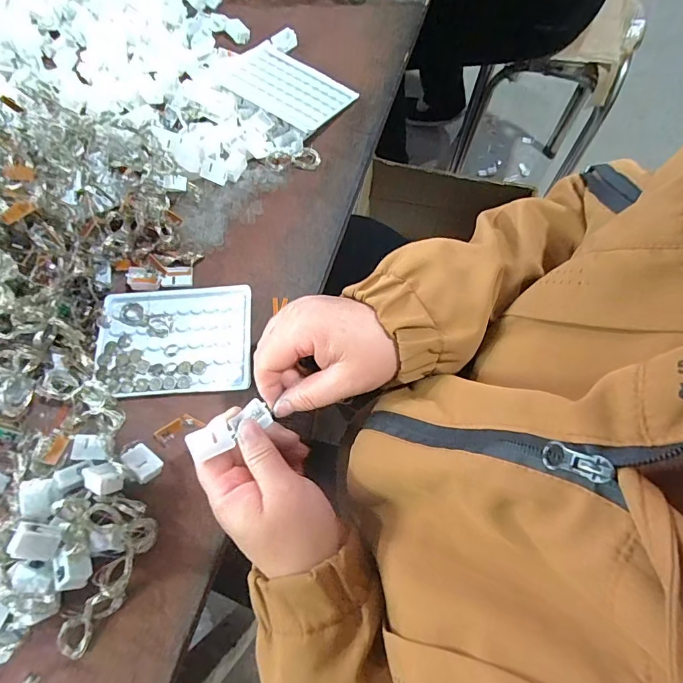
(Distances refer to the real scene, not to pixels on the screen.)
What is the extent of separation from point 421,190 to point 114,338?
2.803ft

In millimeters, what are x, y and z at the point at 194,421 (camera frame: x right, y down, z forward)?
(-120, 65, 345)

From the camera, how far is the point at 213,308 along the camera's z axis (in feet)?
1.229

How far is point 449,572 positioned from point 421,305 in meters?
0.152

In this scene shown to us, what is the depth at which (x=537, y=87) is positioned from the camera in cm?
136.7

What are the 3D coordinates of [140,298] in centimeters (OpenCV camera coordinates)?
(-18.0, -3.9, 37.9)

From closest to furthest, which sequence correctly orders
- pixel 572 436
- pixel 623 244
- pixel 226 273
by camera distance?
pixel 572 436
pixel 623 244
pixel 226 273

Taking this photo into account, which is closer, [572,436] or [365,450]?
[572,436]

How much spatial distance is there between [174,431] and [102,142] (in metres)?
0.297

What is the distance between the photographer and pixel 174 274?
1.287 feet

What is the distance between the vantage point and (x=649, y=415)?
0.154 metres

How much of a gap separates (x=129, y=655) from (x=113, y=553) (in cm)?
6.8

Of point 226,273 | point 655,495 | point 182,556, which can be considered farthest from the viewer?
point 226,273

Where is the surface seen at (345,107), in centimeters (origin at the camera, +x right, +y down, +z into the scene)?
(0.5, -25.3, 45.8)

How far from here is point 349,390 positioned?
270mm

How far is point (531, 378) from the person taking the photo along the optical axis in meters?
0.240

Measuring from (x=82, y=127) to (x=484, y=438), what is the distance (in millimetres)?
460

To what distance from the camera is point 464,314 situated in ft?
0.901

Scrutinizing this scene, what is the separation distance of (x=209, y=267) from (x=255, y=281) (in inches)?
1.92

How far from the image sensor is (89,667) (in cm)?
29.0

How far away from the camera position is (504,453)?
18.4cm

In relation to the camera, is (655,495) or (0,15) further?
(0,15)

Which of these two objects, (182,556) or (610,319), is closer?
(610,319)
